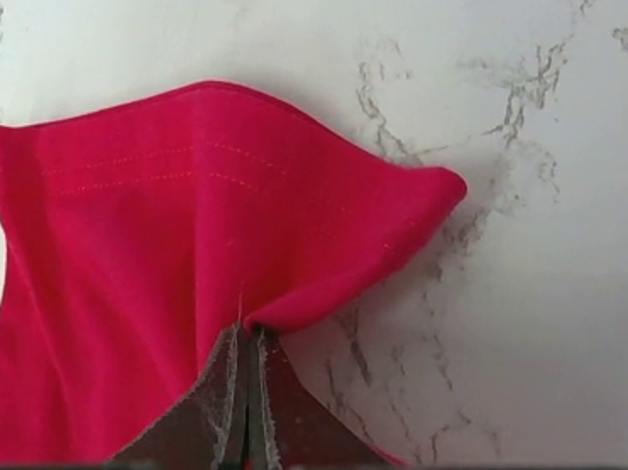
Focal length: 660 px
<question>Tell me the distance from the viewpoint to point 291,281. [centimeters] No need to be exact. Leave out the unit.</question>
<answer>16</answer>
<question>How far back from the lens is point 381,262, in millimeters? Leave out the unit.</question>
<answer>154</answer>
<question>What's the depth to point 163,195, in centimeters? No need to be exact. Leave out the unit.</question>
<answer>19</answer>
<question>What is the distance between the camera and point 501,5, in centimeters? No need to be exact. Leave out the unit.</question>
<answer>17</answer>
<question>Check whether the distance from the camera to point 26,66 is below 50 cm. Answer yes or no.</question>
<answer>Yes</answer>
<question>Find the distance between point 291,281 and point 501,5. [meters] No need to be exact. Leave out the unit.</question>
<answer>0.08</answer>
